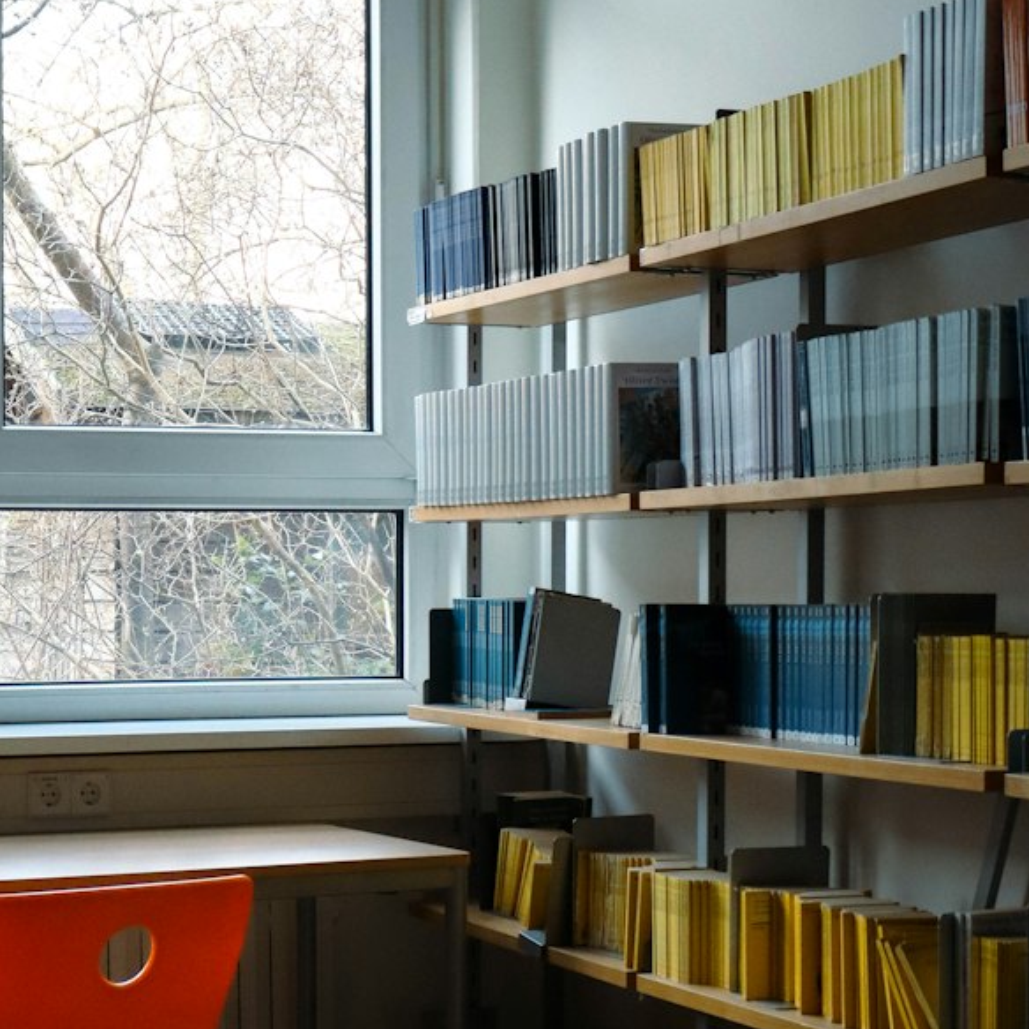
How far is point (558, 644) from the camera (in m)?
4.113
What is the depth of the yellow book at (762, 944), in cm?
349.8
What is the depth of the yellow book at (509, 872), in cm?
426.2
